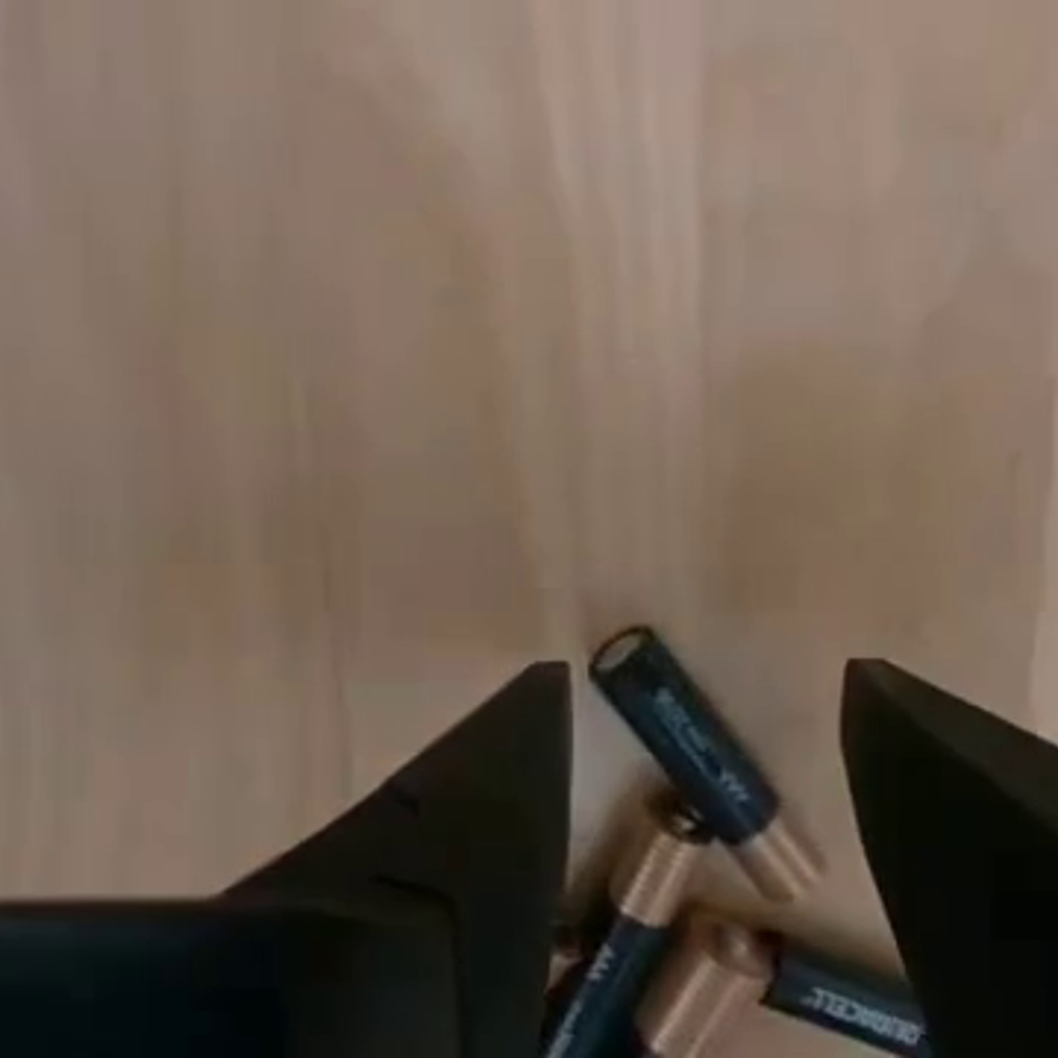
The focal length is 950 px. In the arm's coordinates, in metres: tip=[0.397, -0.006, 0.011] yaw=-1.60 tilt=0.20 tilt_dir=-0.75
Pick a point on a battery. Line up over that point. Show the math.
Battery: at (642, 677)
Where the gripper would land: (690, 665)
Gap right in the picture ≈ -0.007 m
Gap up in the picture ≈ -0.001 m
Picture right, in the arm's axes = (cos(yaw), sin(yaw)) = (cos(-1.60), sin(-1.60)) = (-0.029, -1.000)
Picture up, in the arm's axes = (-sin(yaw), cos(yaw)) = (1.000, -0.029)
Move = gap right × picture right + gap up × picture up = -0.007 × (-0.029, -1.000) + (-0.001) × (1.000, -0.029) = (-0.001, 0.007) m
Target = tip + move = (0.397, -0.006) + (-0.001, 0.007) = (0.396, 0.001) m
Length of the move = √((-0.001)² + 0.007²) = 0.007 m
Lined up to begin with (within 0.02 m)? 0.007 < 0.02, so yes
